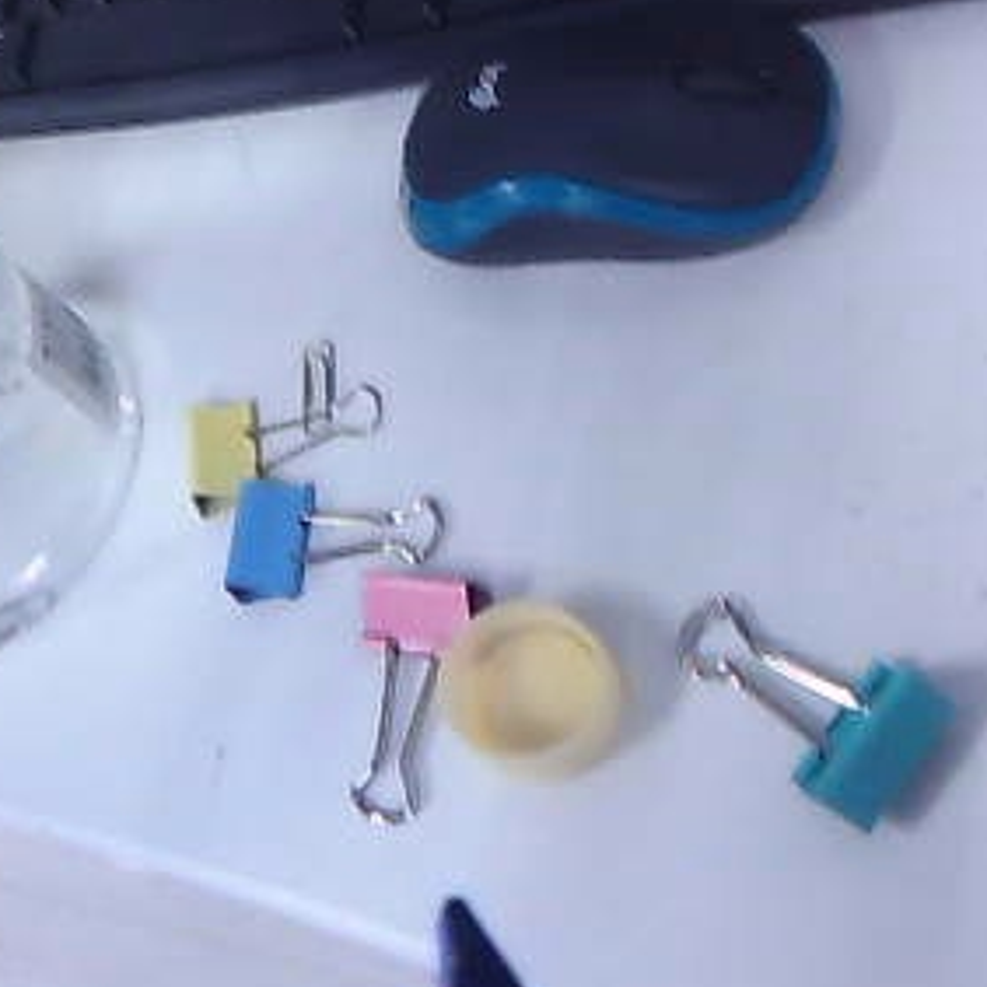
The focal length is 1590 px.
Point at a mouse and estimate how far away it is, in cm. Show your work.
Location: (631, 134)
Edge pixels: (402, 143), (836, 132)
Apparent span = √((836 − 402)² + (143 − 132)²) = 434 px
Physical span ≈ 9.3 cm
Depth = focal length × physical span / apparent span = 1590 × 9.3 / 434 = 34.1 cm
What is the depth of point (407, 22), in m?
0.40
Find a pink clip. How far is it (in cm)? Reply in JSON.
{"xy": [414, 607], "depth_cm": 32.1}
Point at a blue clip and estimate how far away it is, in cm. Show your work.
Location: (274, 540)
Edge pixels: (233, 537), (424, 559)
Apparent span = √((424 − 233)² + (559 − 537)²) = 192 px
Physical span ≈ 4.4 cm
Depth = focal length × physical span / apparent span = 1590 × 4.4 / 192 = 36.4 cm
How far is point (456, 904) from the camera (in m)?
0.28
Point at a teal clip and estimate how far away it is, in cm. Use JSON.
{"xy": [869, 743], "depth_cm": 26.1}
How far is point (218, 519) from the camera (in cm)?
37.2
